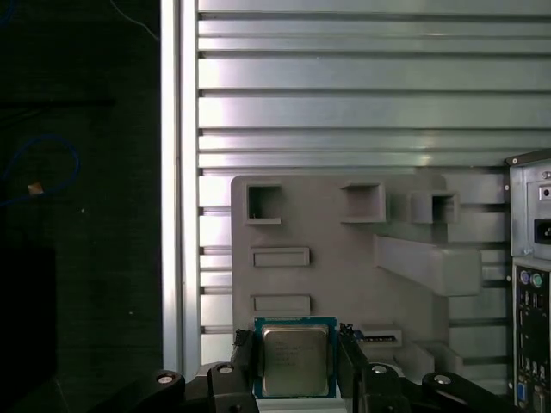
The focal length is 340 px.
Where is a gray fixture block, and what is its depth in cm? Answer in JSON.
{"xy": [448, 270], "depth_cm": 20.2}
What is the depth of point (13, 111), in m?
1.127
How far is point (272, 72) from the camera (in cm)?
34.7
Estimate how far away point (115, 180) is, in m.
1.182
